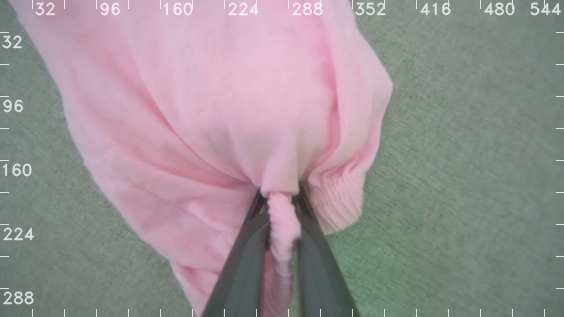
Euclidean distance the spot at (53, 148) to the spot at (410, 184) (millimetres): 184
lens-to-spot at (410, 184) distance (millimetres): 104
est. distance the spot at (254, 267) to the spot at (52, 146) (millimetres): 130
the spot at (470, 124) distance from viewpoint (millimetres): 109
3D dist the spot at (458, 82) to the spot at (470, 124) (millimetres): 24
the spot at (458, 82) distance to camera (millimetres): 113
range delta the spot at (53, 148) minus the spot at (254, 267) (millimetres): 50
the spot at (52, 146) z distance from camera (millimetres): 111
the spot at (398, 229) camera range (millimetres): 102
